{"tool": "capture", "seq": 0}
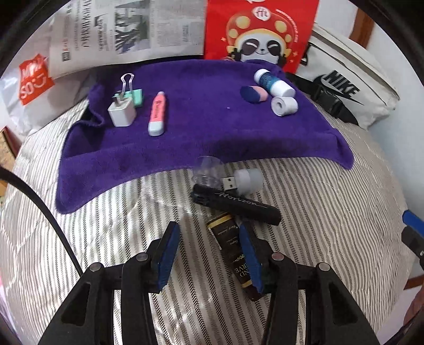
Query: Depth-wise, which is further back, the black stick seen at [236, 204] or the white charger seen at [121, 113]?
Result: white charger
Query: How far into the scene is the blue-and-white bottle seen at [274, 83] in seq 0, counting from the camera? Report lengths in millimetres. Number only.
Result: 215
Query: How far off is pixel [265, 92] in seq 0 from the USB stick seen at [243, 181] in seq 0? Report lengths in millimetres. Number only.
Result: 174
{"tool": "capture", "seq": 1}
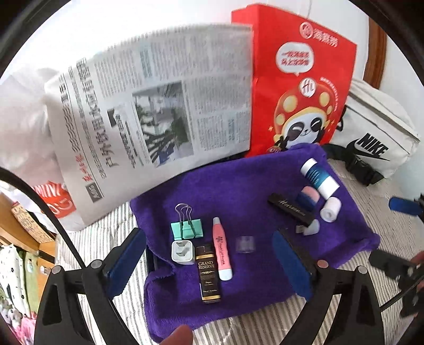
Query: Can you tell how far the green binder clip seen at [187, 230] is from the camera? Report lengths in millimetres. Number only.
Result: 215
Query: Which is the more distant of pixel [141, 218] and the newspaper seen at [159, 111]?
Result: pixel [141, 218]
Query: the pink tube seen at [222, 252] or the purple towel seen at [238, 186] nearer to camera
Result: pink tube
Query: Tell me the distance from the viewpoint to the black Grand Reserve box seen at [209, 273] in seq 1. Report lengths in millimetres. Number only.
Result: 179
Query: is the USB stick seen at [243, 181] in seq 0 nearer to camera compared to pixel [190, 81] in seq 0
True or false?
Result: true
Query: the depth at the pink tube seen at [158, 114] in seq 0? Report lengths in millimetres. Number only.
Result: 175
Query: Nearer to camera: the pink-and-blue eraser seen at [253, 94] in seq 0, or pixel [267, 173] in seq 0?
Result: pixel [267, 173] in seq 0
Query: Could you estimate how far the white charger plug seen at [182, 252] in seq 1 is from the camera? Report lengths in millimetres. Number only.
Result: 181
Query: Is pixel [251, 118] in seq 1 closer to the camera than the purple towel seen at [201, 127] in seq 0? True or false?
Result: false
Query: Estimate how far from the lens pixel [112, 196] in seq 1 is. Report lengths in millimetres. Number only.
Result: 157
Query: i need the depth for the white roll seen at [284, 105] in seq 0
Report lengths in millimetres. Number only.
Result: 194
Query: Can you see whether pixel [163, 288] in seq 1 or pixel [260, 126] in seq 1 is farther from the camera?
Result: pixel [260, 126] in seq 1
